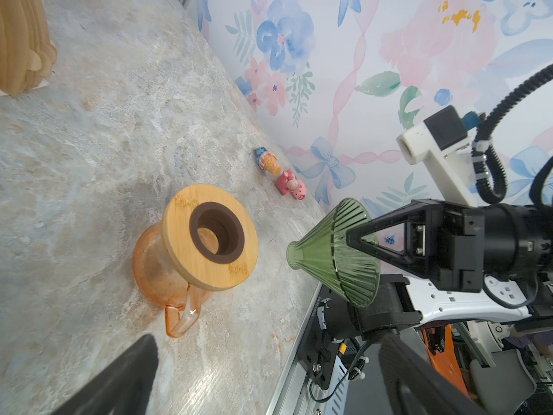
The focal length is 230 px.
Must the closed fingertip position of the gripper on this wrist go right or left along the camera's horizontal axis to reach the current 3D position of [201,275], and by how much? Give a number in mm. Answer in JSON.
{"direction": "left", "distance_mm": 59}

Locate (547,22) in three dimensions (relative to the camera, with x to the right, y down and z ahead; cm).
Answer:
(43.8, -28.0, 39.3)

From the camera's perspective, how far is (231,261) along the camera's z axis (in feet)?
0.712

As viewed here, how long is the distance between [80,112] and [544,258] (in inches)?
19.60

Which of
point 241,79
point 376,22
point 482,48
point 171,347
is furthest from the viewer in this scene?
point 241,79

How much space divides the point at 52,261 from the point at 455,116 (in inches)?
15.02

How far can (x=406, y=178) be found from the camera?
57.0 cm

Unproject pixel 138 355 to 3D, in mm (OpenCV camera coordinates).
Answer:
(-48, 48, 78)

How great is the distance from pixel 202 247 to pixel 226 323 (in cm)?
13.9

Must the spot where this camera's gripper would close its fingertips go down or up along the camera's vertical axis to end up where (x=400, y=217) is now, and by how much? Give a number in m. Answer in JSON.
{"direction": "up", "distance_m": 0.043}

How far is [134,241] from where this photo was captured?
26.0 centimetres

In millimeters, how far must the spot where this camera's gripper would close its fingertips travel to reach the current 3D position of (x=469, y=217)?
185

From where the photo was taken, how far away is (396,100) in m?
0.521

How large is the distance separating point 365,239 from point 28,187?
342 mm

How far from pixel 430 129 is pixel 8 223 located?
1.250ft

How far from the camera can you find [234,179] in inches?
16.96

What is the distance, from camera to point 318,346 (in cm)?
37.5

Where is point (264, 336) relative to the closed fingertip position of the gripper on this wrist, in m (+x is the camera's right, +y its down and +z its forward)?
(-0.014, 0.117, 0.231)

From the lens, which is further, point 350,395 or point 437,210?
point 350,395

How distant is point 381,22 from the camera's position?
0.484 meters

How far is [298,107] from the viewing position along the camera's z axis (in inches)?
24.38

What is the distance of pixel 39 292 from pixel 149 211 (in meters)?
0.123

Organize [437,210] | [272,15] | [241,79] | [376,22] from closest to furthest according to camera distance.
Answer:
[437,210] → [376,22] → [272,15] → [241,79]

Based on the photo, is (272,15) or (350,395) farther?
(272,15)

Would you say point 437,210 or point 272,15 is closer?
point 437,210

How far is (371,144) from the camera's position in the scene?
22.66 inches

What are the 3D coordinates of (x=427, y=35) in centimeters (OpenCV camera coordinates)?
(29.0, -30.9, 46.1)
